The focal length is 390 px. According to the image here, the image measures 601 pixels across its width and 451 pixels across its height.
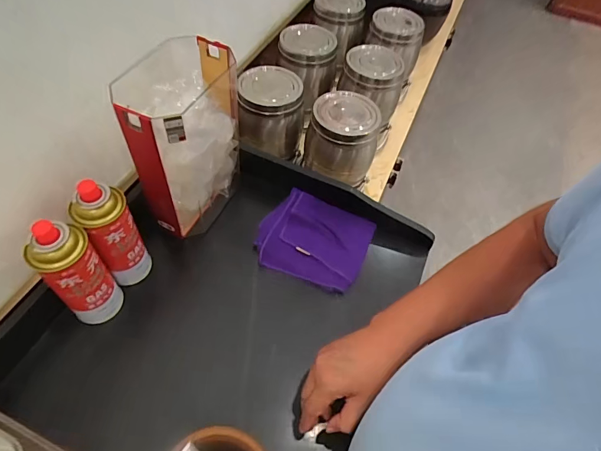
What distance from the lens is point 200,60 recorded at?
0.582 meters

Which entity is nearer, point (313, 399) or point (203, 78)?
point (313, 399)

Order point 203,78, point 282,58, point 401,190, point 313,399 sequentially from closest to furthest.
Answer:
point 313,399 < point 203,78 < point 282,58 < point 401,190

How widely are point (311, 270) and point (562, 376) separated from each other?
0.442 meters

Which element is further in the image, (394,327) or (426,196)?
(426,196)

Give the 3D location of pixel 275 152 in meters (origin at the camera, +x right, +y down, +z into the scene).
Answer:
(-0.053, -0.155, 0.835)

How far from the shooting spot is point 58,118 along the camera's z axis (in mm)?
527

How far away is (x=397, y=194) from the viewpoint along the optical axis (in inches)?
76.58

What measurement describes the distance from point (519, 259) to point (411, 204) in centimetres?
161.4

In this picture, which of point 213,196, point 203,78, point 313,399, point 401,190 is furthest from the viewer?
point 401,190

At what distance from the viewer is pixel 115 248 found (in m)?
0.519

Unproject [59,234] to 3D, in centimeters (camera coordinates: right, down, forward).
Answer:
(-26.6, 1.0, 43.2)

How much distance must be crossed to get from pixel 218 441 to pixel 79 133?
0.441 m

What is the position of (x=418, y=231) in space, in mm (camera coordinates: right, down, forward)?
(204, 10, 674)

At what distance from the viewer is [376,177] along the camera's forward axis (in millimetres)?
899

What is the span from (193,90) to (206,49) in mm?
61

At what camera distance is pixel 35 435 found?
42.0cm

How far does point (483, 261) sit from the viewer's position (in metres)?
0.449

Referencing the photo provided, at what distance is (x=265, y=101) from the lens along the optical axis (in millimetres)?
738

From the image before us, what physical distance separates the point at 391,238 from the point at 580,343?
468 millimetres

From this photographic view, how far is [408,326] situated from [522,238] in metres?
0.159

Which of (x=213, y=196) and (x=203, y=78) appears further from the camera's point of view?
(x=213, y=196)

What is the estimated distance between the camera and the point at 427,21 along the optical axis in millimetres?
1070
